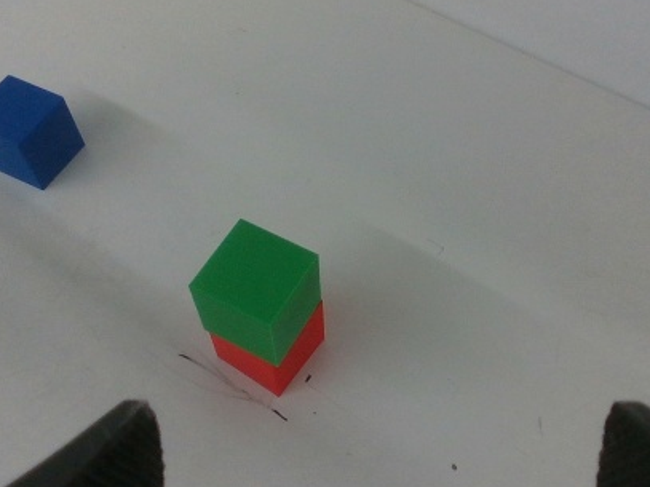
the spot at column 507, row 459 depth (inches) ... 16.7
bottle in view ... false
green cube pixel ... column 256, row 281
